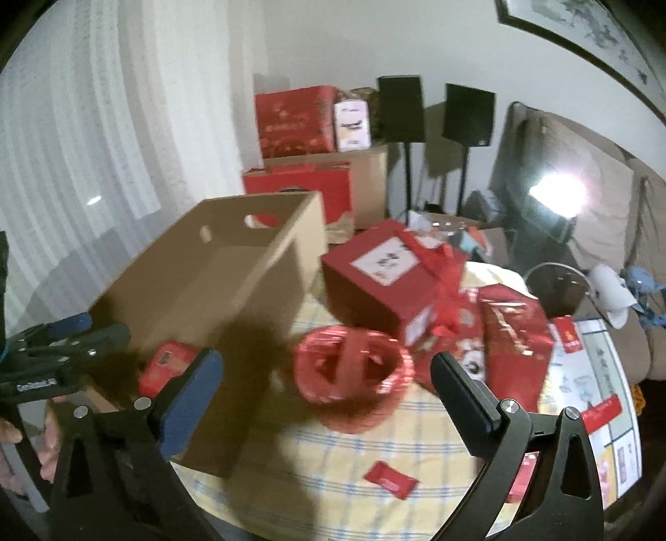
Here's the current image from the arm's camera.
Question: Checking: how far is the spot at pixel [429, 153] from my camera right now?
a: 469 mm b: 3728 mm c: 936 mm d: 1868 mm
Answer: c: 936 mm

Question: How much distance lies between the spot at pixel [304, 444] and the spot at pixel [492, 208], point to point?
a: 944 mm b: 518 mm
Answer: a: 944 mm

Question: How far is the spot at pixel [429, 153] located from the spot at pixel [504, 376]?
a: 3536 mm b: 996 mm c: 2318 mm d: 1519 mm
Answer: b: 996 mm

Question: How much more remote from the camera is the spot at pixel [492, 208] than the spot at pixel [304, 444]?
a: 566 mm b: 823 mm c: 1195 mm
Answer: a: 566 mm

Question: Estimate how far from the lens the spot at pixel [504, 376] is.
a: 296 mm b: 204 mm c: 140 mm
Answer: b: 204 mm

Question: Can you tell me which is farther away, the spot at pixel [320, 293] or the spot at pixel [414, 422]?
a: the spot at pixel [414, 422] b: the spot at pixel [320, 293]
Answer: b: the spot at pixel [320, 293]

